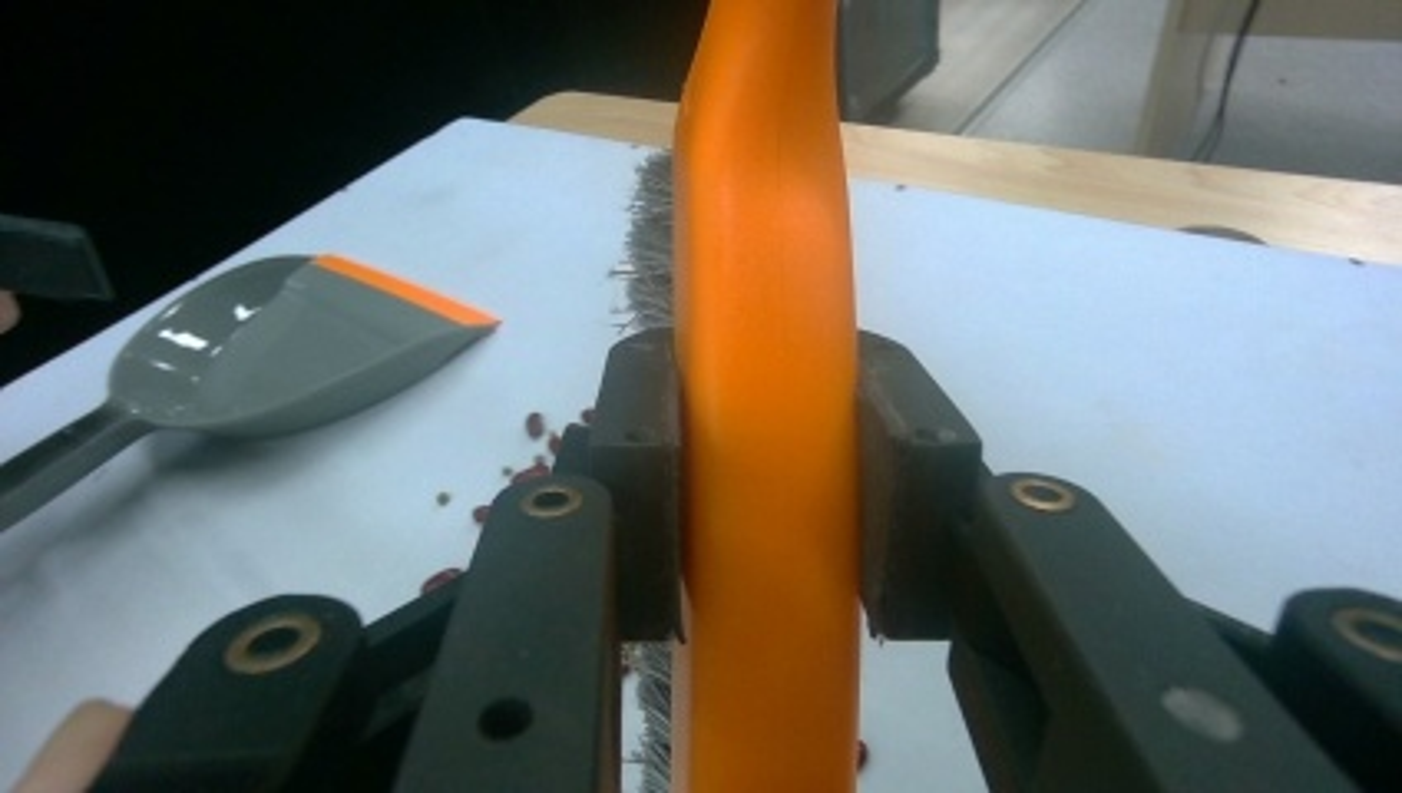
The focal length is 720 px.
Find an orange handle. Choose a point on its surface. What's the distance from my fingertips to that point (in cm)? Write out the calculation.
Where the fingertips would meet: at (756, 438), depth ≈ 11.2 cm
Orange handle: at (765, 305), depth ≈ 7.9 cm
Ahead = object depth - fingertip depth = 7.9 - 11.2 = -3.3 cm
Right of the fingertips ≈ -0.2 cm
Down from the fingertips ≈ -1.7 cm
Distance = sqrt(ahead^2 + right^2 + down^2) = sqrt((-3.3)^2 + (-0.2)^2 + (-1.7)^2) = 3.7 cm
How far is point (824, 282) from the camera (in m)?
0.08
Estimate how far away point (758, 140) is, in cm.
7.9
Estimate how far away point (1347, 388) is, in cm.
25.5
